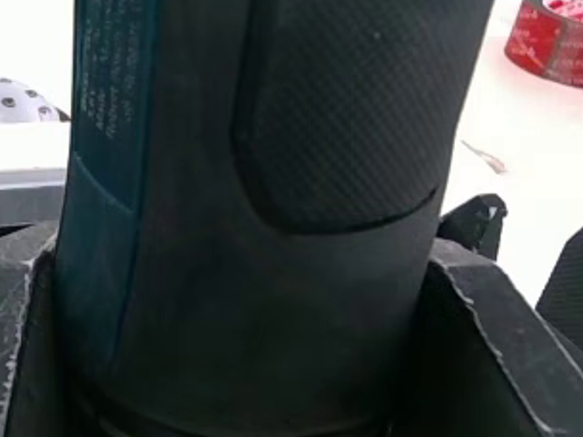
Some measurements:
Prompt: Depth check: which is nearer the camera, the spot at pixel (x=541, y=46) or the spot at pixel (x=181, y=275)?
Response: spot at pixel (x=181, y=275)

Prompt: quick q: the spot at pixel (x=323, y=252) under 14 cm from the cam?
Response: Yes.

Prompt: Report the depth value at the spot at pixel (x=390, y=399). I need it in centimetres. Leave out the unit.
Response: 8.2

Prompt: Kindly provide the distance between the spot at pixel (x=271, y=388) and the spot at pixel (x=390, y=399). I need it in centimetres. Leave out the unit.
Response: 1.7

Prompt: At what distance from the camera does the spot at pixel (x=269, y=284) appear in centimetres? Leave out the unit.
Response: 6.5

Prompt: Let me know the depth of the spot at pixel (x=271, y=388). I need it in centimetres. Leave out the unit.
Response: 7.1

